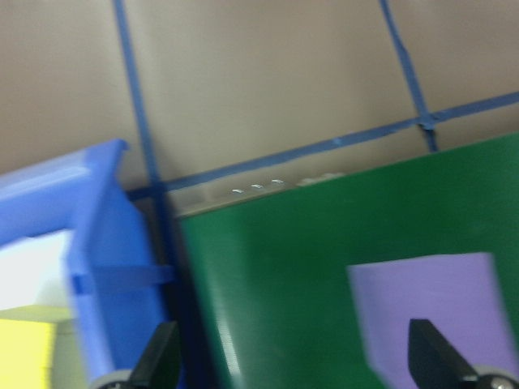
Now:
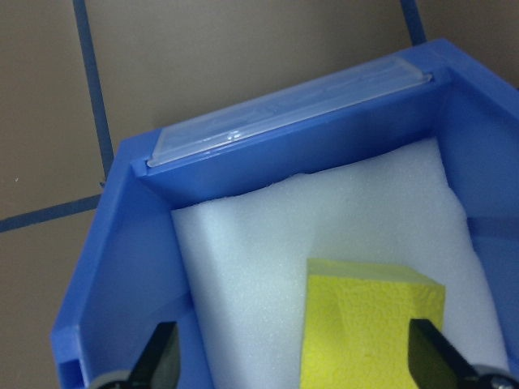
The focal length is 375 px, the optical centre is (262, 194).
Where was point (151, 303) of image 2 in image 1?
out of view
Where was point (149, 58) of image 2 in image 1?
out of view
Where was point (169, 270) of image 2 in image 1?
out of view
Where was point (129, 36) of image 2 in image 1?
out of view
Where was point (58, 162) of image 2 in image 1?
out of view
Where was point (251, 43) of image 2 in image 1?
[30, 127]
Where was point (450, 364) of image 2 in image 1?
on the gripper
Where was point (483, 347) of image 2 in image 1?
hidden
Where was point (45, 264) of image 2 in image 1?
out of view
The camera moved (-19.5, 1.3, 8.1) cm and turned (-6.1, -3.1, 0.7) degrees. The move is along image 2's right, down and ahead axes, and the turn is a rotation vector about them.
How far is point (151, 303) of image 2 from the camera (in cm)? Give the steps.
Same point in image 1: out of view, so can't triangulate
Estimated depth ≈ 19.1 cm
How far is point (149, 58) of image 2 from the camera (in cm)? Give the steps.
Same point in image 1: out of view, so can't triangulate
Estimated depth ≈ 29.0 cm
